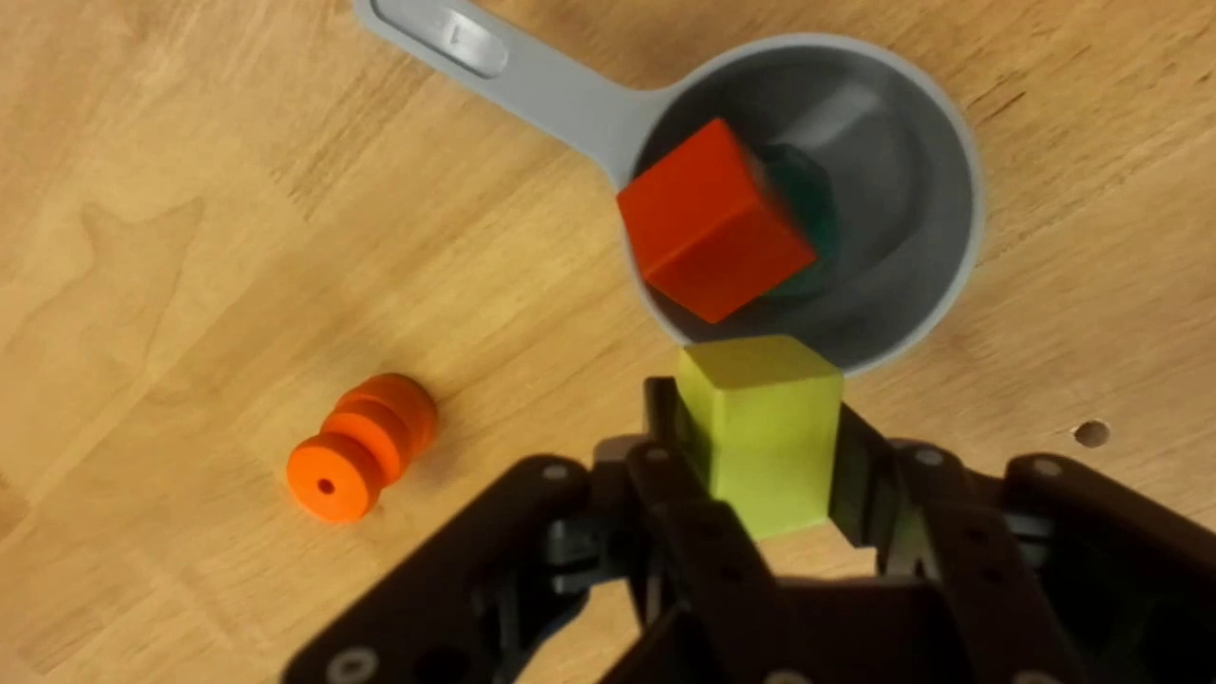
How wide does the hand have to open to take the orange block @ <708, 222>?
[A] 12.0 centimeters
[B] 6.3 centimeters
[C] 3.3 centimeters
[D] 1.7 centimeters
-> C
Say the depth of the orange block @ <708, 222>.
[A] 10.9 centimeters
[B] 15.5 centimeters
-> B
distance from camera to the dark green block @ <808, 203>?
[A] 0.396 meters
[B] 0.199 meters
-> B
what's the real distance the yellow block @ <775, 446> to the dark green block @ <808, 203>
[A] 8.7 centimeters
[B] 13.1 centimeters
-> A
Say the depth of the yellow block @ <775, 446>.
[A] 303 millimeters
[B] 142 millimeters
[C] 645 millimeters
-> B
